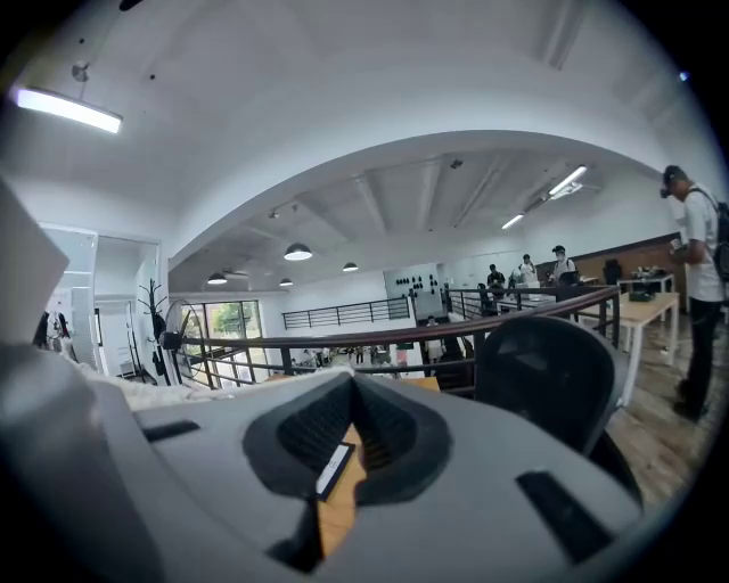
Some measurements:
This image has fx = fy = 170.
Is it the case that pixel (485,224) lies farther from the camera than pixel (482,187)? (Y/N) Y
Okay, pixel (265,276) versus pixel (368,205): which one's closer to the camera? pixel (368,205)
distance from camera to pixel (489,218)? about 16.1 ft
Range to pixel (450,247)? about 18.8 ft
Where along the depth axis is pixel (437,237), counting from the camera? about 19.2 ft
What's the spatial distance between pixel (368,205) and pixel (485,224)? about 15.4 ft
